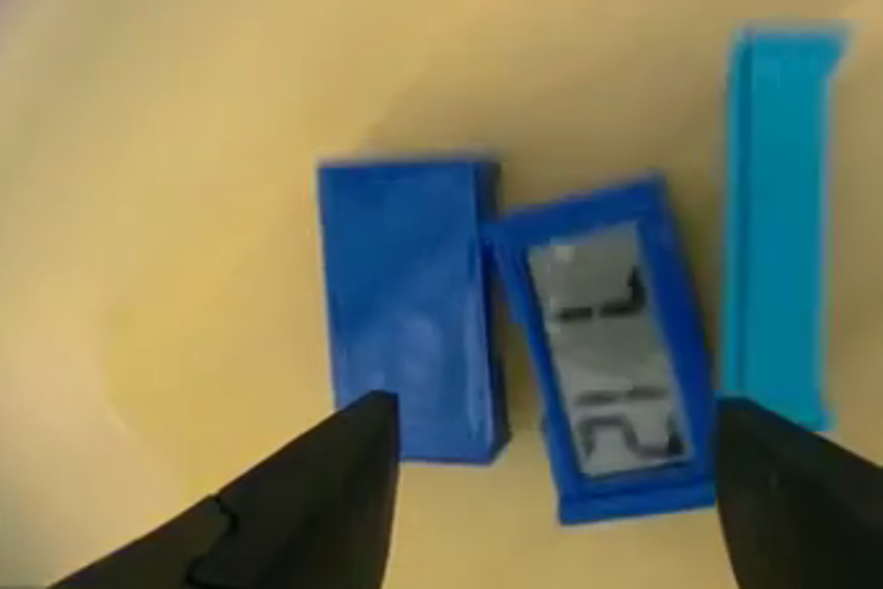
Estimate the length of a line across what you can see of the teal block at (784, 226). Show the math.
Real span ≈ 1.5 cm
Endpoints: (723, 224), (824, 228)
Span in pixels = √((824 − 723)² + (228 − 224)²) = 101 px
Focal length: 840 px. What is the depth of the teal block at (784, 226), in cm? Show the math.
Depth = focal length × real span ÷ span in pixels = 840 × 1.5 ÷ 101 = 12.5 cm
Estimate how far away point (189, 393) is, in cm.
20.8
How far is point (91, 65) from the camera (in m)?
0.203
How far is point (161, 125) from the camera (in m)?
0.199
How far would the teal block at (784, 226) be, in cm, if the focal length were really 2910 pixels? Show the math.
Depth = focal length × real span ÷ span in pixels = 2910 × 1.5 ÷ 101 = 43.2 cm
